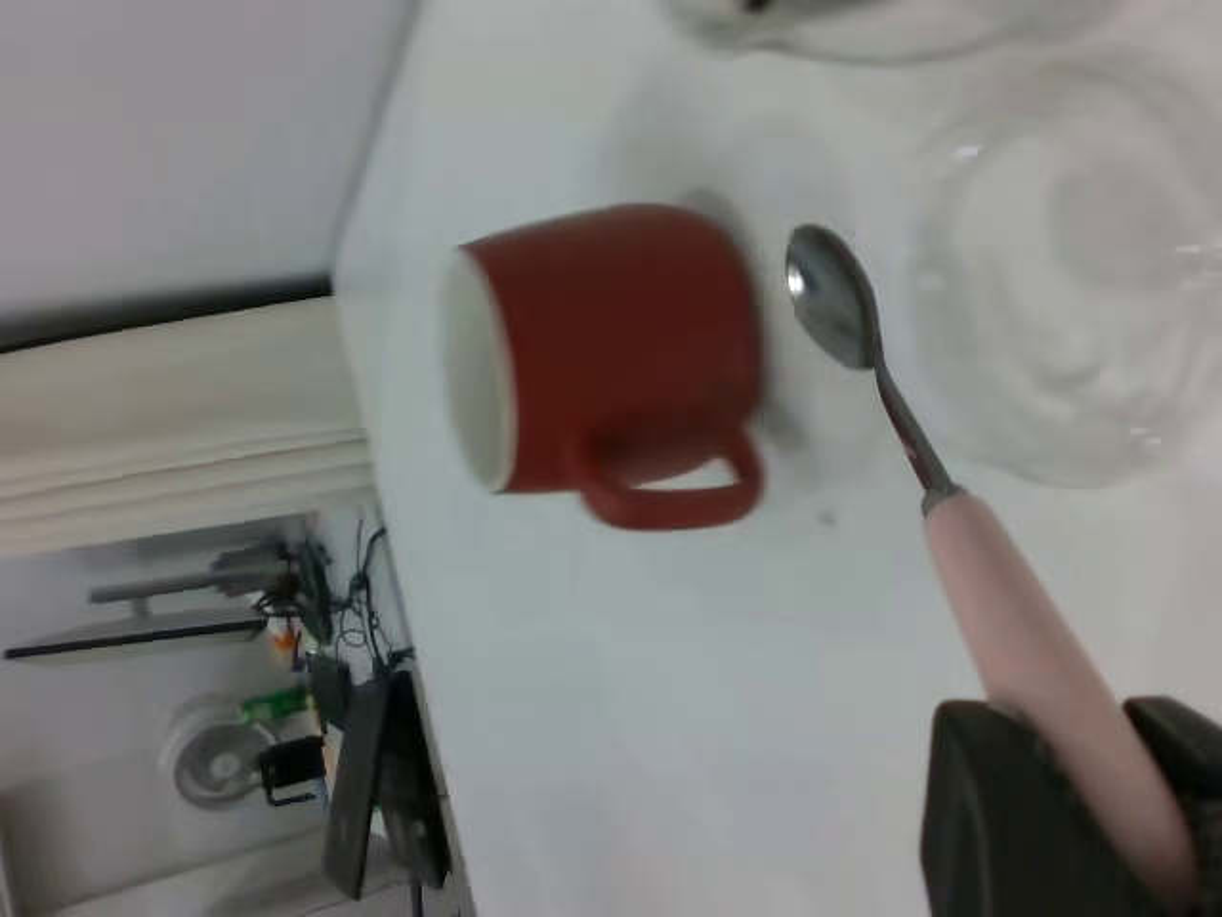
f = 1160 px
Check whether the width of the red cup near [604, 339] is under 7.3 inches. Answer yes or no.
Yes.
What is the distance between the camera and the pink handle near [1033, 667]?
About 12.1 centimeters.
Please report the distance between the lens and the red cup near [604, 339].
About 34.7 centimeters.
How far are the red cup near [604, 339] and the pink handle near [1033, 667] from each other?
About 23.8 centimeters.
